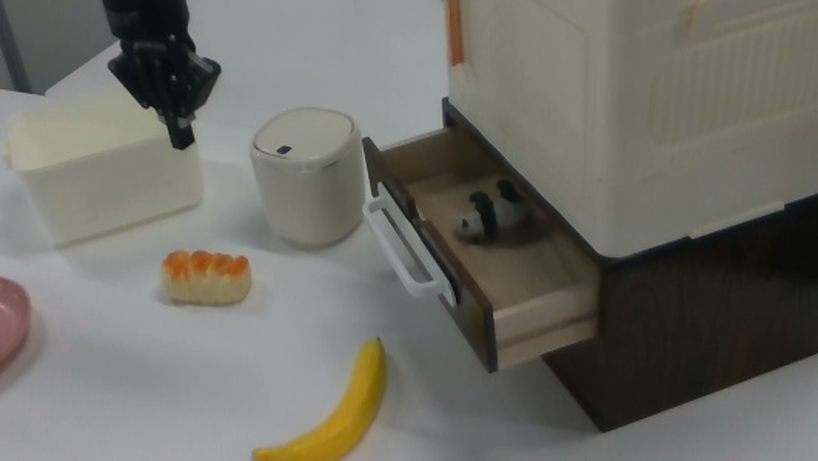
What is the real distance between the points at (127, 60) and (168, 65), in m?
0.062
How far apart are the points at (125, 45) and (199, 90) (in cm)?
9.1
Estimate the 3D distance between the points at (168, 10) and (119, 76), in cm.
11.3
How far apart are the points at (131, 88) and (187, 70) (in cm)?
7.1
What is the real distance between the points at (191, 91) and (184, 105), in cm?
2.2
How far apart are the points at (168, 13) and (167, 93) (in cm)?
8.2
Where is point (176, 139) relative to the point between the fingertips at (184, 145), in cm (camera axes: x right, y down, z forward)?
-0.5, -0.5, -1.5
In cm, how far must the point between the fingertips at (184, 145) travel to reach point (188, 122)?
3.0
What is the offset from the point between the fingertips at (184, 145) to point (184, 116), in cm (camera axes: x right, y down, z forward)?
0.4, -2.7, -2.9
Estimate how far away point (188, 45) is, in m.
0.873
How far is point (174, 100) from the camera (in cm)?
90.0
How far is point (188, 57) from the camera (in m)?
0.869
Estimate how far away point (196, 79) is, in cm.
86.7
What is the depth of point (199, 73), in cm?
86.1
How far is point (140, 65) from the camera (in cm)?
88.8
